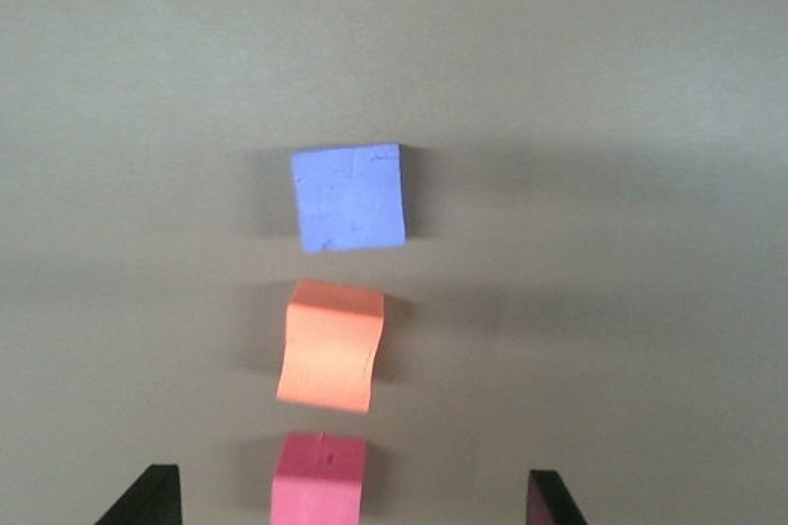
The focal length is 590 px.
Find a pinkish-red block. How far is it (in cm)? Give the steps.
Pixel: (318, 480)
Edges: (271, 491), (361, 499)
Span in the image = sqrt((361 - 271)^2 + (499 - 491)^2) = 90 px
True span: about 6.0 cm
Depth = focal length * true span / span in the image = 590 * 6.0 / 90 = 39.3 cm
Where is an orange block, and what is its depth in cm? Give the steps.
Pixel: (334, 320)
Edges: (321, 406), (339, 286)
Span in the image = sqrt((339 - 321)^2 + (406 - 286)^2) = 121 px
True span: about 8.1 cm
Depth = focal length * true span / span in the image = 590 * 8.1 / 121 = 39.5 cm
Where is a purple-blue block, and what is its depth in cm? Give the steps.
Pixel: (348, 187)
Edges: (298, 201), (401, 194)
Span in the image = sqrt((401 - 298)^2 + (201 - 194)^2) = 103 px
True span: about 5.9 cm
Depth = focal length * true span / span in the image = 590 * 5.9 / 103 = 33.8 cm
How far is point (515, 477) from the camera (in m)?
0.454
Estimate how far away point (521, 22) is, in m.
0.368
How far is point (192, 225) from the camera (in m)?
0.401
